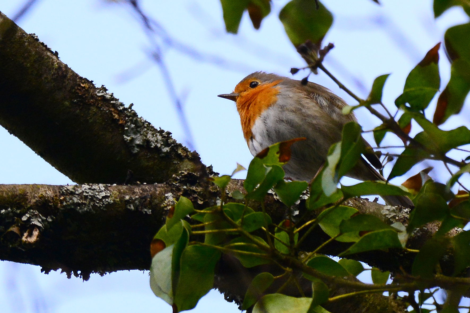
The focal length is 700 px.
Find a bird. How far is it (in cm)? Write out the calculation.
Pixel: (299, 119)
Opposite edges: (237, 84), (412, 202)
Size in the image = sqrt((412 - 237)^2 + (202 - 84)^2) = 211 px
Real size: about 12.0 cm
Distance = focal length * real size / size in the image = 700 * 12.0 / 211 = 39.8 cm
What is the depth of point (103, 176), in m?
0.318
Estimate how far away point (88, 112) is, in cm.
31.5
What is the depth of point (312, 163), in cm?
39.1
